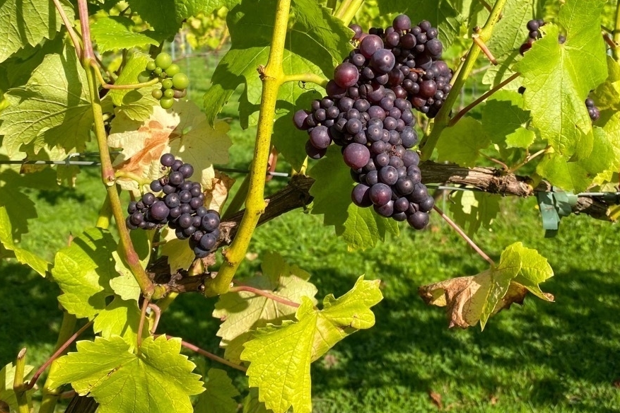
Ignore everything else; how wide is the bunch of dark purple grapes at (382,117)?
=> approximately 97 millimeters
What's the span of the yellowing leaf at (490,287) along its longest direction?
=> approximately 102 millimeters
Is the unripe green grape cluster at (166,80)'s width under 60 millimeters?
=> yes
